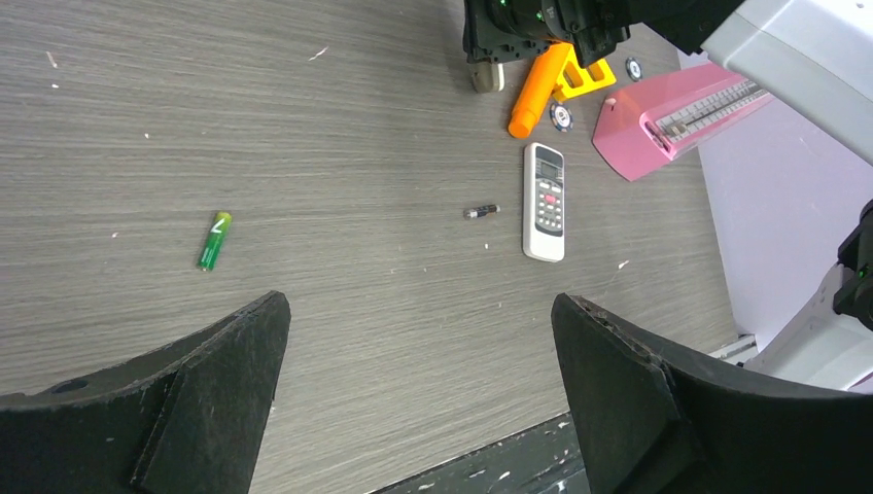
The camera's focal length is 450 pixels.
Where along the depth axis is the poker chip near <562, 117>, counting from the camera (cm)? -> 56.5
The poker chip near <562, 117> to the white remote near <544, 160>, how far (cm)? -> 9.2
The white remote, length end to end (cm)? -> 13.5
